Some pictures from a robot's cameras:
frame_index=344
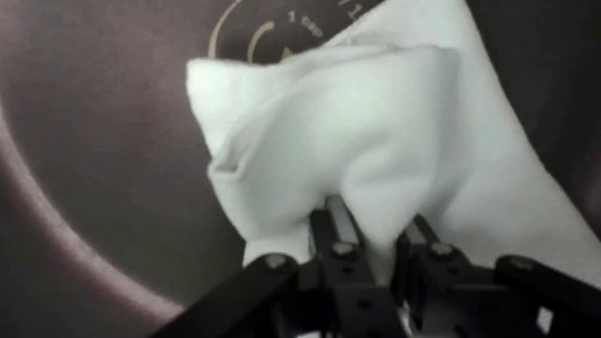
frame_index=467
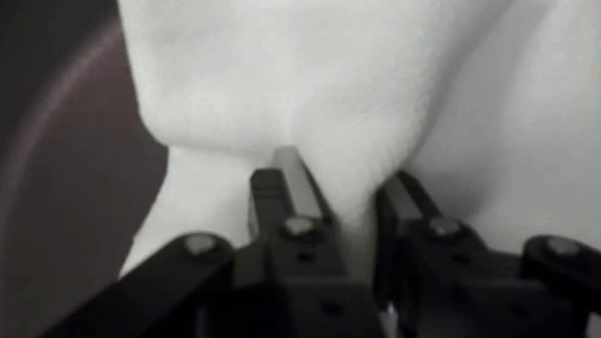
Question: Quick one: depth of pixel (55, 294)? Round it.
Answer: Roughly 8 inches.

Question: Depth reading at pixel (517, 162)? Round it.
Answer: Close to 7 inches.

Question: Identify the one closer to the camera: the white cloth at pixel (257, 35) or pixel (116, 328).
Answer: Pixel (116, 328) is closer.

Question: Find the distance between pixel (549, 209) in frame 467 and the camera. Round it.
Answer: Depth: 7 inches.

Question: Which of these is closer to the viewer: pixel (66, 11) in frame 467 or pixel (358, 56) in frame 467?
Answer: Pixel (358, 56) in frame 467 is closest.

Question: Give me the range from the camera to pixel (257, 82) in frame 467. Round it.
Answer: Close to 6 inches.

